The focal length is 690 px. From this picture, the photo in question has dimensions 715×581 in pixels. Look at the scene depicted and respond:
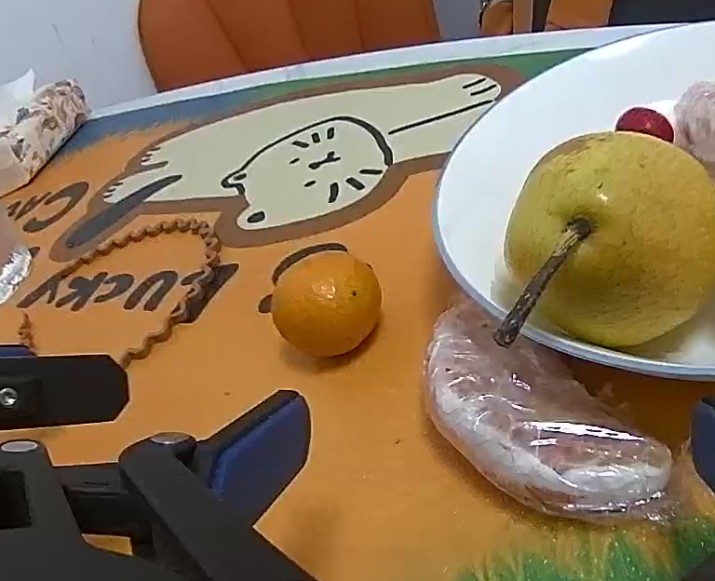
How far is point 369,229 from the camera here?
1.072ft

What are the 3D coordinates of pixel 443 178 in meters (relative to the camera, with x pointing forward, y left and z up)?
(0.252, -0.031, 0.041)

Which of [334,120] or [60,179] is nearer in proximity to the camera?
[334,120]

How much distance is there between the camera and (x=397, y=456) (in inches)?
8.62

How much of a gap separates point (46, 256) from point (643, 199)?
16.98 inches

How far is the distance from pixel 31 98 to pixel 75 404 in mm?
606

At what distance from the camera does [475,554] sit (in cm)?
18.1

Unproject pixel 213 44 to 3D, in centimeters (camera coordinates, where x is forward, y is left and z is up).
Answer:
(108.8, 25.1, 39.8)

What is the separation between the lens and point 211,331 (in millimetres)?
314

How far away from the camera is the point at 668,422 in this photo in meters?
0.18

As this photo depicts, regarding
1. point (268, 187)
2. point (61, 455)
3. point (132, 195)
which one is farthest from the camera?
point (132, 195)

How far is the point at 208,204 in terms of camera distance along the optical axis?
419mm

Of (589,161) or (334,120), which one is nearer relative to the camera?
(589,161)

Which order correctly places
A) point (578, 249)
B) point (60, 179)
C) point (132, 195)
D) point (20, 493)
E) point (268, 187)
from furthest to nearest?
point (60, 179), point (132, 195), point (268, 187), point (578, 249), point (20, 493)

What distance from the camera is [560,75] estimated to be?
288mm

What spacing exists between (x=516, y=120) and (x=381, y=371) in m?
0.12

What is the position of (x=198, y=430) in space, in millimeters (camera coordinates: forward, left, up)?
(266, 64, -55)

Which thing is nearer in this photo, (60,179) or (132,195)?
(132,195)

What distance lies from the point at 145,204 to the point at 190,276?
0.411 feet

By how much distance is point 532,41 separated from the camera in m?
0.43

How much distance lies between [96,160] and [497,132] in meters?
0.43

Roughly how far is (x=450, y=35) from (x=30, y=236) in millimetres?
803

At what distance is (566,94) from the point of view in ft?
0.93
